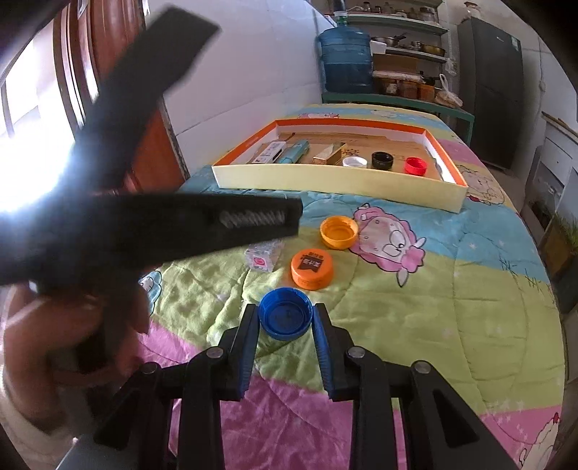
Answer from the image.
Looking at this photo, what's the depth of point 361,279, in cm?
About 15.3 centimetres.
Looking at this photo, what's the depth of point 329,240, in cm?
About 17.3 centimetres.
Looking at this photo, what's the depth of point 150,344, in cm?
About 13.6 centimetres.
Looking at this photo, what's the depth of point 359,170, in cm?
About 20.0 centimetres.
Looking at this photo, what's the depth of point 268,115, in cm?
About 51.5 centimetres.
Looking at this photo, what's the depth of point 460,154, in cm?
About 30.1 centimetres.
